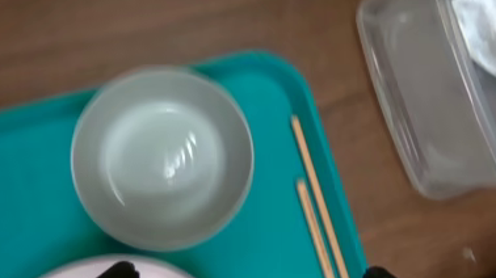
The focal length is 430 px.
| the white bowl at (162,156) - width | 11.9cm |
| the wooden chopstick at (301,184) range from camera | 34.8cm |
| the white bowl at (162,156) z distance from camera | 32.6cm |
